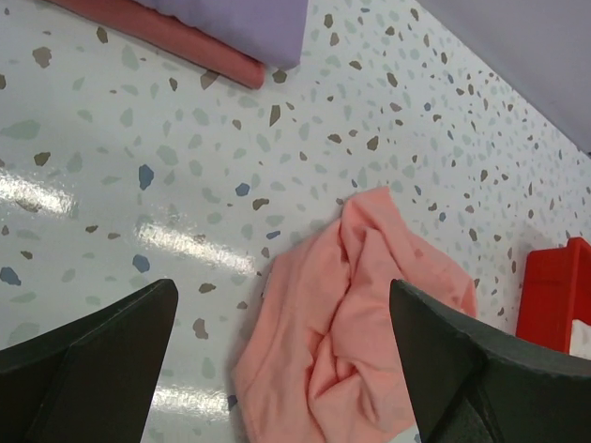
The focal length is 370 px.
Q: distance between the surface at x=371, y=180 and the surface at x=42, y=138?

roughly 0.329m

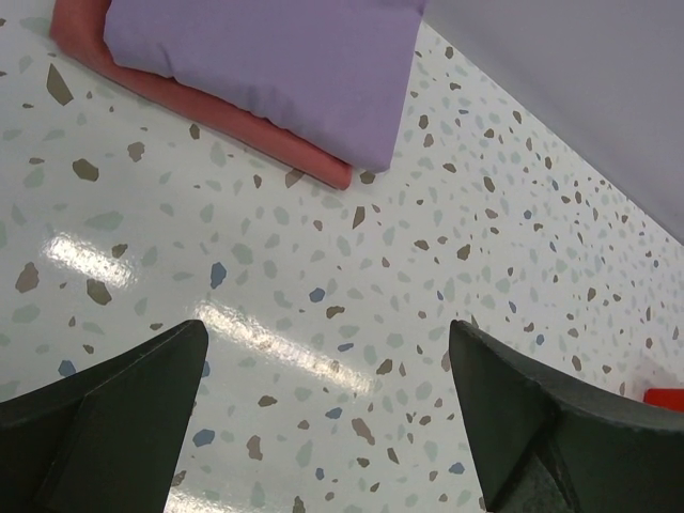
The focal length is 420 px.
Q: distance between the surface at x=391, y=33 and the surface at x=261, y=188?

roughly 0.199m

